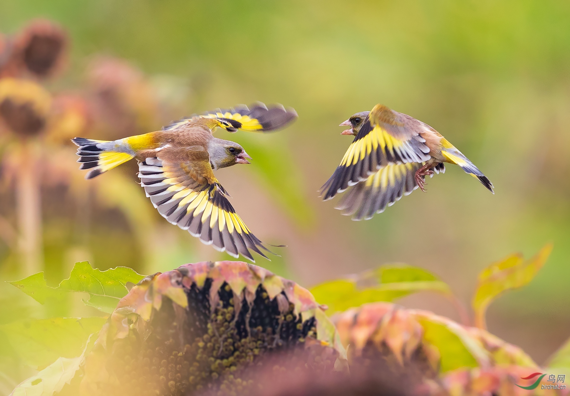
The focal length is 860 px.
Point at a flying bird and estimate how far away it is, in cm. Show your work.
Location: (191, 171)
Opposite edges: (73, 142), (248, 163)
Span in the image = sqrt((248 - 73)^2 + (163 - 142)^2) = 176 px
Actual span ≈ 13.0 cm
Depth = focal length * actual span / span in the image = 860 * 13.0 / 176 = 63.5 cm
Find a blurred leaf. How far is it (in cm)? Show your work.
Location: (377, 286)
Opposite edges: (314, 296), (444, 282)
Span in the image = sqrt((444 - 314)^2 + (296 - 282)^2) = 131 px
Actual span ≈ 13.0 cm
Depth = focal length * actual span / span in the image = 860 * 13.0 / 131 = 85.3 cm
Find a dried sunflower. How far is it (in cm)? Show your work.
Location: (387, 342)
Opposite edges: (338, 315), (437, 370)
Span in the image = sqrt((437 - 338)^2 + (370 - 315)^2) = 113 px
Actual span ≈ 9.9 cm
Depth = focal length * actual span / span in the image = 860 * 9.9 / 113 = 75.3 cm
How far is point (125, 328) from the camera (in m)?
0.59
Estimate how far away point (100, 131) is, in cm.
114.7
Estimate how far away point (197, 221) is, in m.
0.60
